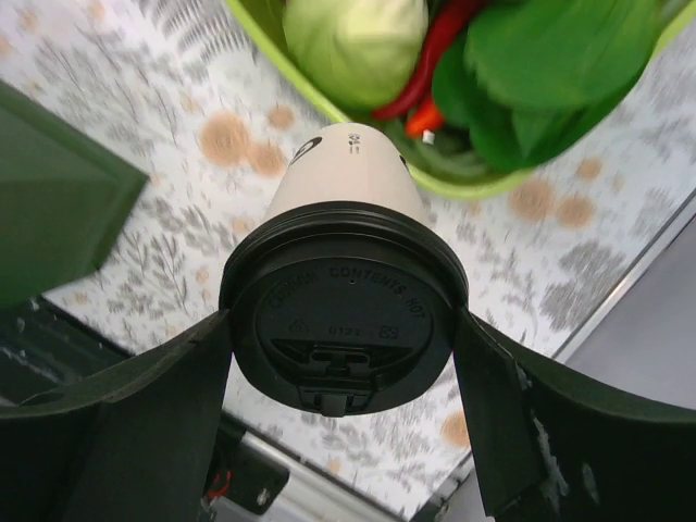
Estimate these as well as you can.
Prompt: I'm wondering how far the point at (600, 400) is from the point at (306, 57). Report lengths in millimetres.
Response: 271 mm or so.

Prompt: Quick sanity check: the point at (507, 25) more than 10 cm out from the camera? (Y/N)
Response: Y

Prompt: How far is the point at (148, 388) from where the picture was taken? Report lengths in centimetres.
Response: That's 8.3 cm.

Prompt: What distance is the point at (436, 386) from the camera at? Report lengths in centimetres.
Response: 42.9 cm from the camera.

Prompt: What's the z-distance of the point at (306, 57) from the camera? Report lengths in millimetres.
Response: Its depth is about 280 mm.

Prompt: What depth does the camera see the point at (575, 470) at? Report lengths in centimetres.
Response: Estimated at 6.8 cm.

